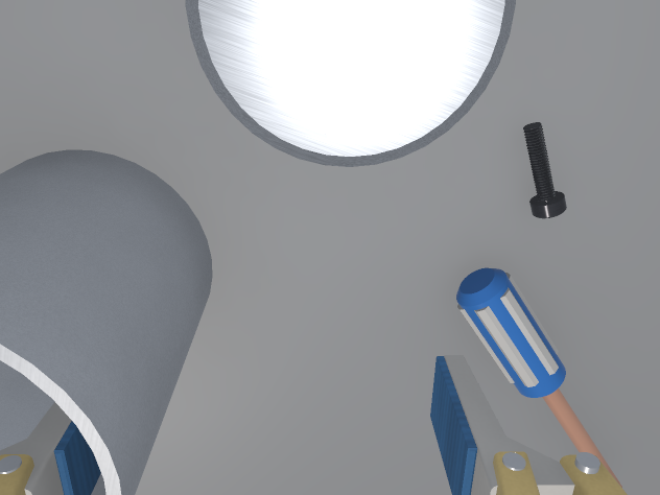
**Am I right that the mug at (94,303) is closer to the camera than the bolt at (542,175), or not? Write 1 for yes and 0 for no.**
1

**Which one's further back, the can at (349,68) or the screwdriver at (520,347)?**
the screwdriver

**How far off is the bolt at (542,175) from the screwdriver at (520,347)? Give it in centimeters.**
6.0 centimeters

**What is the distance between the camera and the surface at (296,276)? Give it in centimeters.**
21.0 centimeters

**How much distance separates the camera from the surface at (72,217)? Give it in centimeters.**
14.2 centimeters

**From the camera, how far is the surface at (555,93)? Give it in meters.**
0.185 meters

